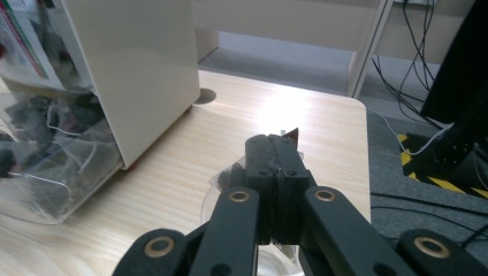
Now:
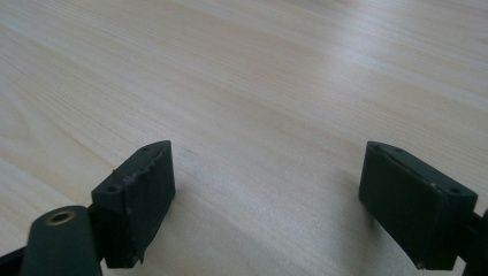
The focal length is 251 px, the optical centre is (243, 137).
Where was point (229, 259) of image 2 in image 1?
out of view
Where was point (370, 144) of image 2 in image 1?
on the gripper
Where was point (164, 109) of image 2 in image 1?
out of view
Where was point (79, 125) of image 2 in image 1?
out of view
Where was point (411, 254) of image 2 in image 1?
on the gripper
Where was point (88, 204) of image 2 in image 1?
on the gripper
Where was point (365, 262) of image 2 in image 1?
out of view
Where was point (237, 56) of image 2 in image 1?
out of view
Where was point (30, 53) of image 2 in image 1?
out of view
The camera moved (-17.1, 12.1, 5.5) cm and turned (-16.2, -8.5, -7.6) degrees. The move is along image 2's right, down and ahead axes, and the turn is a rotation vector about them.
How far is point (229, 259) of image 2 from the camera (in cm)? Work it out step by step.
In image 1: out of view, so can't triangulate
Depth ~ 9.0 cm
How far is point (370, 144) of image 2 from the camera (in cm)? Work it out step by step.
In image 1: it moves with the camera, so can't triangulate
Depth ~ 8.5 cm
